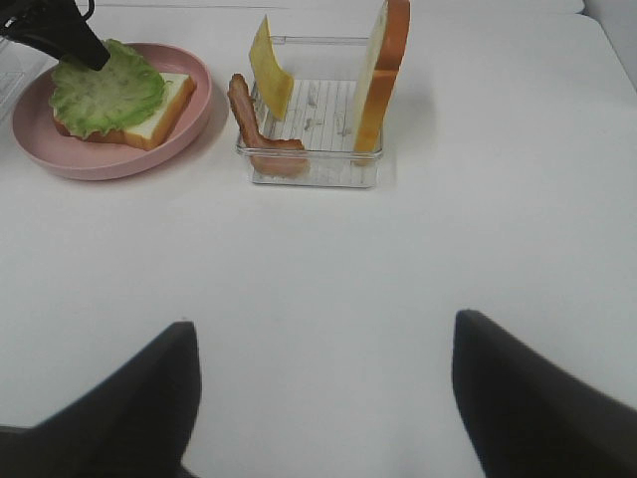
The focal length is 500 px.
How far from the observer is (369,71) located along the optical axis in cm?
43.9

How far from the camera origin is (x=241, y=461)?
1.065ft

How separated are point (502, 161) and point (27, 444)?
483 mm

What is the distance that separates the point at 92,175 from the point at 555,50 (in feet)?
1.78

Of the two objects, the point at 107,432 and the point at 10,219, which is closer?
the point at 107,432

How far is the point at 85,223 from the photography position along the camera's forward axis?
0.46 metres

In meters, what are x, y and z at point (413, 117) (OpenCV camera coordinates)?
(0.102, -0.112, 0.538)

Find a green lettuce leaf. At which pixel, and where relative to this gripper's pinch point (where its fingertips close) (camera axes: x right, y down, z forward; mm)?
(105,90), offset (-219, -165, 394)

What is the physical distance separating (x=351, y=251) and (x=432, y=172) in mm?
124

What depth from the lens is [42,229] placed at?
45.2 centimetres

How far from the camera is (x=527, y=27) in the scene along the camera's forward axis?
64.0 cm

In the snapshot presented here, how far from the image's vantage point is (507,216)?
0.45 metres

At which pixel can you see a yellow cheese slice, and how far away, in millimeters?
(270, 65), 530 millimeters

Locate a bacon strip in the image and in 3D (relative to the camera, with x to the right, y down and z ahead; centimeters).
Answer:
[250, 123], at (-6.3, -8.9, 45.6)

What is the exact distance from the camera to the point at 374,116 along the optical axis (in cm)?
44.2

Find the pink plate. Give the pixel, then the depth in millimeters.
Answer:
(200, 75), 555 millimeters

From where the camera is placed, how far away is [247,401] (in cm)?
34.8

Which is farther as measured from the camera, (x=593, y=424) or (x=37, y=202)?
(x=37, y=202)

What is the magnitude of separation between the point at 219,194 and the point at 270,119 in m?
0.11

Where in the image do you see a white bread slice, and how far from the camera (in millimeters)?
[164,105], 521 millimeters

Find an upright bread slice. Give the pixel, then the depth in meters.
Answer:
(383, 70), 0.410 meters

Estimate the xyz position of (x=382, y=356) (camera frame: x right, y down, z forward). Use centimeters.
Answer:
(4.7, 9.9, 36.7)

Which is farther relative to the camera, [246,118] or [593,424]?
[246,118]
